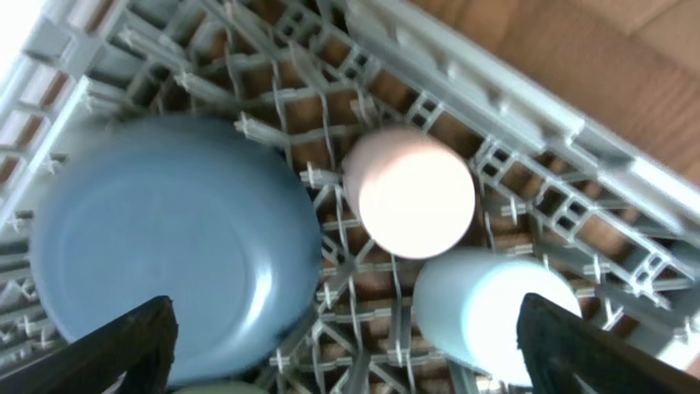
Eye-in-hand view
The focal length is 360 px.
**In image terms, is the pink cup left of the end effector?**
no

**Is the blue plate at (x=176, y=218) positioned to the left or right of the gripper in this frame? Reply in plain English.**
Compared with the jaws, the blue plate is off to the left.

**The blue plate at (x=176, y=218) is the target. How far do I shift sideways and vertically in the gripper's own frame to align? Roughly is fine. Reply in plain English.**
In the gripper frame, pointing the fingers straight at the blue plate at (x=176, y=218) calls for a shift of 10cm left and 3cm down.

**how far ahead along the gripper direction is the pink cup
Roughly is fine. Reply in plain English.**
The approach depth from the fingertips to the pink cup is about 9cm.

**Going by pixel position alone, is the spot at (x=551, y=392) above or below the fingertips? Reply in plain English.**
The spot at (x=551, y=392) appears below the fingertips in the photo.

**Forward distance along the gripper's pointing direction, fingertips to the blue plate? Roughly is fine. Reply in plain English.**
The remaining forward travel before the fingers are even with the blue plate is 12cm.

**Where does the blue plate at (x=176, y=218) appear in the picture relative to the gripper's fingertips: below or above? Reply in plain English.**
In the picture, the blue plate at (x=176, y=218) is above the gripper's fingertips.

